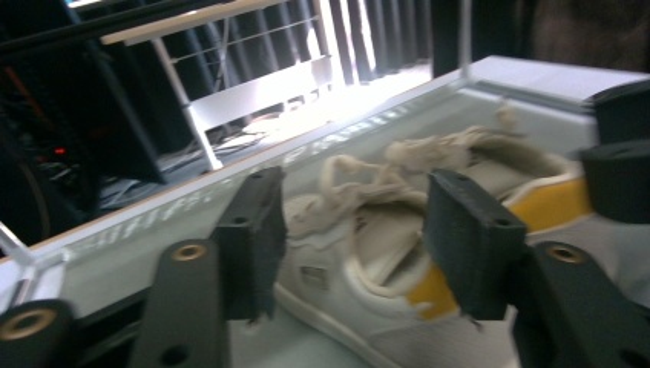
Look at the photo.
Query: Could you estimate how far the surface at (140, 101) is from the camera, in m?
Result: Approximately 1.760 m.
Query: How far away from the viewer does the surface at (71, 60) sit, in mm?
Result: Approximately 1336 mm.
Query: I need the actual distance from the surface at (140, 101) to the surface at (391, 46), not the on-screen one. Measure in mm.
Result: Approximately 1610 mm.
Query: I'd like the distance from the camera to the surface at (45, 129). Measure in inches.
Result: Approximately 59.2 in.
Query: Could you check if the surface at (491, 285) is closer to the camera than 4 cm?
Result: No.
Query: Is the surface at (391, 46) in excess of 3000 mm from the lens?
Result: No.
